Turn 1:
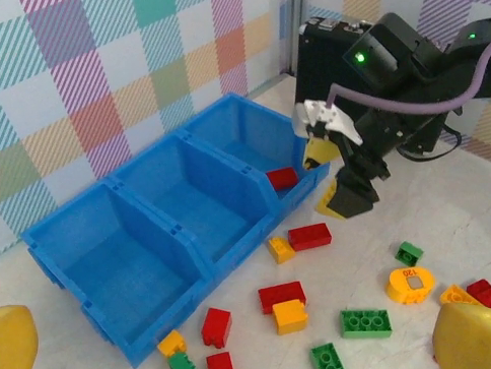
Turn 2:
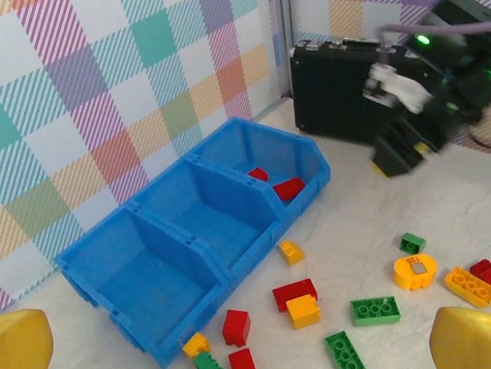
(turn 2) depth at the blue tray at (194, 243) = 22.7in
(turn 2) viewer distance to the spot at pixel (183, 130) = 34.7in
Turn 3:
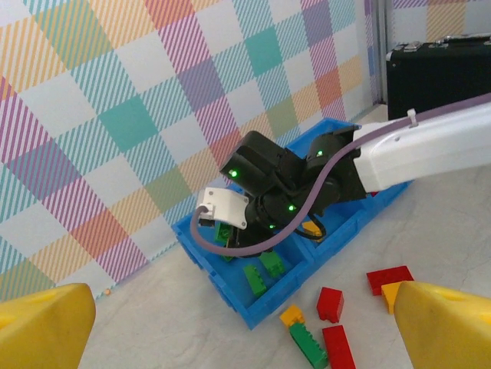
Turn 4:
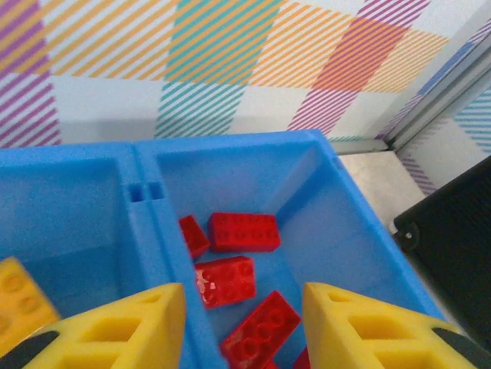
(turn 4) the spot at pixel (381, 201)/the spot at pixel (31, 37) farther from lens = the spot at pixel (381, 201)
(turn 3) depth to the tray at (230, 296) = 18.2in
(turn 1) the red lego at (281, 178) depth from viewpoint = 29.1in
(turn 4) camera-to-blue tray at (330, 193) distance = 9.4in
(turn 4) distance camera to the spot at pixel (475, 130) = 17.6in
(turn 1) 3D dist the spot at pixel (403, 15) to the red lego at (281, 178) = 17.0in
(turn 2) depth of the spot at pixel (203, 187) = 29.8in
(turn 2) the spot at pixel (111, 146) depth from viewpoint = 29.8in
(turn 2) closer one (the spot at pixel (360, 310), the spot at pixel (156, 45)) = the spot at pixel (360, 310)
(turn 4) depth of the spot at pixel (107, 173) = 6.7in
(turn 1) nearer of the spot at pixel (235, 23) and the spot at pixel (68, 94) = the spot at pixel (68, 94)
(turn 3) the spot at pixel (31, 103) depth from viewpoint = 19.9in
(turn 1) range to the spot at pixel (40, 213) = 28.3in
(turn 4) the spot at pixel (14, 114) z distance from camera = 9.6in
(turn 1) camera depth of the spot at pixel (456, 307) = 3.5in
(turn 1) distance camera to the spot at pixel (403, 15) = 32.2in
